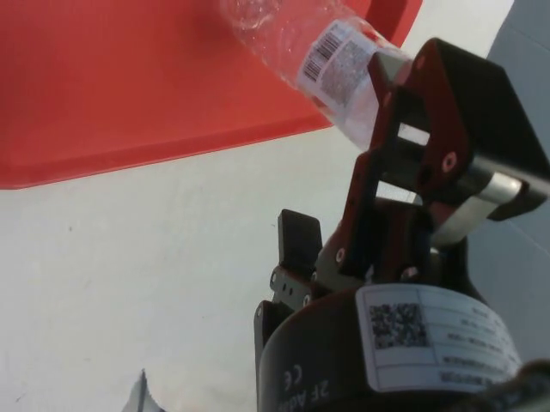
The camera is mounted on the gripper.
the spot at pixel (x=532, y=319) depth beyond the spot at pixel (x=328, y=33): 129.6 cm
the spot at pixel (x=190, y=148) distance from viewpoint: 45.3 cm
spatial distance the spot at pixel (x=70, y=202) to the spot at pixel (x=190, y=148): 10.8 cm
closest to lens, the spot at pixel (x=88, y=116) or the spot at pixel (x=299, y=64): the spot at pixel (x=299, y=64)
the spot at pixel (x=70, y=202) depth from viewpoint: 42.8 cm
